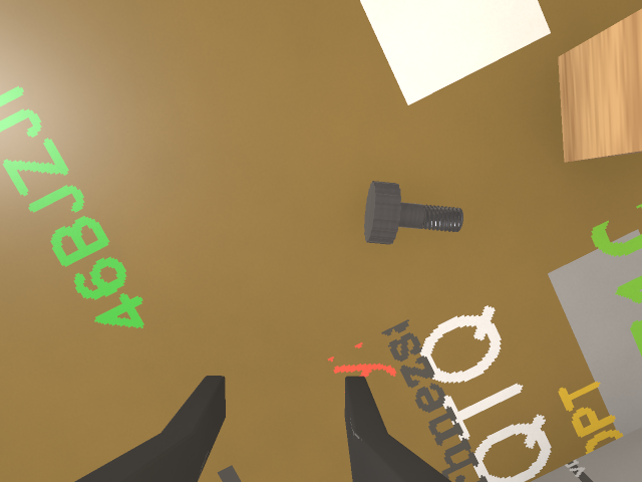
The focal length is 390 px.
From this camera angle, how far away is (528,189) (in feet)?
0.432

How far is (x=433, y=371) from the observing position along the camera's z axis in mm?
137

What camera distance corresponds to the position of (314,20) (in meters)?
0.124

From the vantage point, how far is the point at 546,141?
13.0 cm

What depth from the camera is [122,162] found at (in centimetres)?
12.7

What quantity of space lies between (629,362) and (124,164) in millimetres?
188

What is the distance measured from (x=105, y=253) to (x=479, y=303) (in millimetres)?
129

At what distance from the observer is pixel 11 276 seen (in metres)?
0.130

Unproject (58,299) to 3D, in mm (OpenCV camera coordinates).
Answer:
(-88, 20, 131)

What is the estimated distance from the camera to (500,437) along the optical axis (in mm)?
141

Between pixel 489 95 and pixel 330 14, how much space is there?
0.058 metres

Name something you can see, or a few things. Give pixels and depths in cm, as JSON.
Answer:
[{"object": "bolt", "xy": [410, 214], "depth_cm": 11.8}]

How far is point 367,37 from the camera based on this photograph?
125 millimetres

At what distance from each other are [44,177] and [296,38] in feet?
0.306

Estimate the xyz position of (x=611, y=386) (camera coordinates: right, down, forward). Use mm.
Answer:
(104, 52, 140)
